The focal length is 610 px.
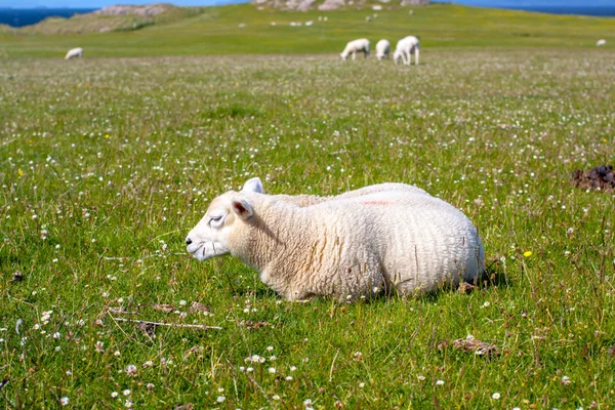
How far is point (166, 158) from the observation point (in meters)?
10.5

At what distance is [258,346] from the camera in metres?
4.46

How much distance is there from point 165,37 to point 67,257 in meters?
70.8

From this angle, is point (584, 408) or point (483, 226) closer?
point (584, 408)

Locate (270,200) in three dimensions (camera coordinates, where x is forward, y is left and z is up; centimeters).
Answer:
(578, 35, 4)

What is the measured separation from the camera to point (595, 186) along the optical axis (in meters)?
8.77

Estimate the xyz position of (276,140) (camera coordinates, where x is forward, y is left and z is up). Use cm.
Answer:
(1203, 62, 126)

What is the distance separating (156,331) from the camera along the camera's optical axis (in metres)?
4.66

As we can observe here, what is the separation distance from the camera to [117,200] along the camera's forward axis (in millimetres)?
7859

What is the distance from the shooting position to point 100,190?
834 cm

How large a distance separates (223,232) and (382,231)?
1.45m

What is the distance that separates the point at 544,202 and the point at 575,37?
245ft

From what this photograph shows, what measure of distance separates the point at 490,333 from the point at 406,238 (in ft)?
4.14

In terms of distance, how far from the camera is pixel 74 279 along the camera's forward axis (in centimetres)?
552

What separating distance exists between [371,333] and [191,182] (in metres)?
4.93

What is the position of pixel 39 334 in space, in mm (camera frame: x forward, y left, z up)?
(4477, 1964, -950)

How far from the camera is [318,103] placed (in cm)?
1802

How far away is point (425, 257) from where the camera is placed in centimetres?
548

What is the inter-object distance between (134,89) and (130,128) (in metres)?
9.49

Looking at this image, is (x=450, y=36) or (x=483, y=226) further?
(x=450, y=36)

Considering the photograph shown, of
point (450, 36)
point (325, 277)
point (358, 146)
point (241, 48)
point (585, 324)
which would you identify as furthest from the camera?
point (450, 36)

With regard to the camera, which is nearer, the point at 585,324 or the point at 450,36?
the point at 585,324

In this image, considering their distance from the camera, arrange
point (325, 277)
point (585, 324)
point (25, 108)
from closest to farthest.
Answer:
point (585, 324)
point (325, 277)
point (25, 108)
